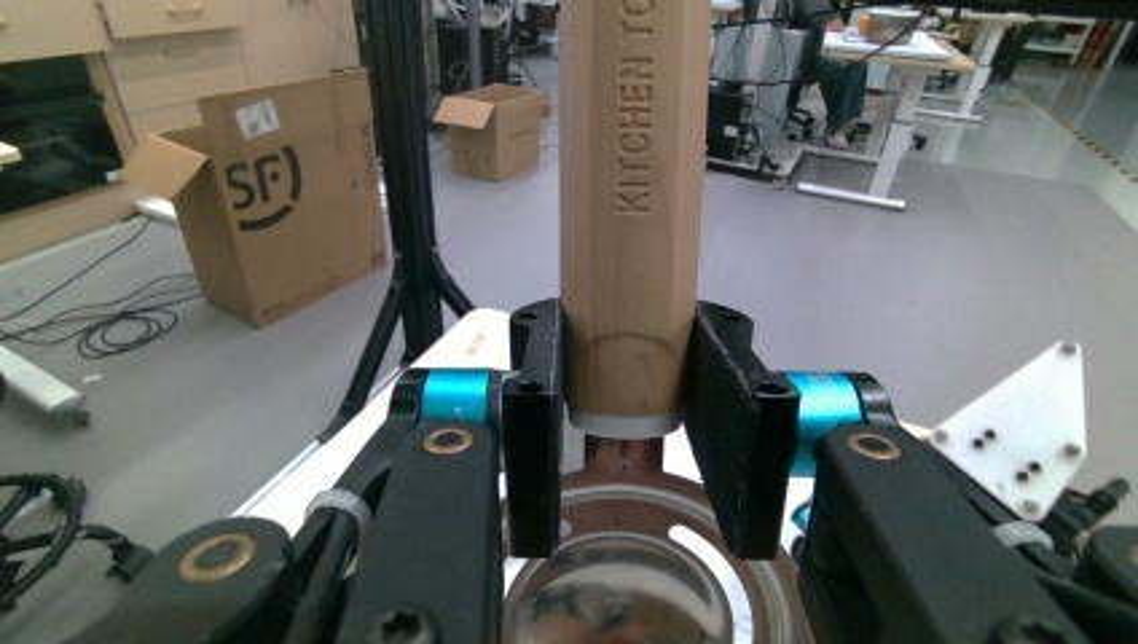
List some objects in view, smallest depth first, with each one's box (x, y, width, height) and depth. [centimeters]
- black metal stand: [319, 0, 153, 440], 118.9 cm
- large cardboard box: [123, 70, 263, 257], 162.7 cm
- wooden cabinet: [107, 30, 143, 112], 230.6 cm
- white desk: [797, 32, 180, 177], 246.2 cm
- wooden cabinet: [242, 0, 118, 86], 272.7 cm
- small cardboard box: [435, 83, 110, 97], 273.2 cm
- black computer tower: [706, 89, 40, 72], 309.7 cm

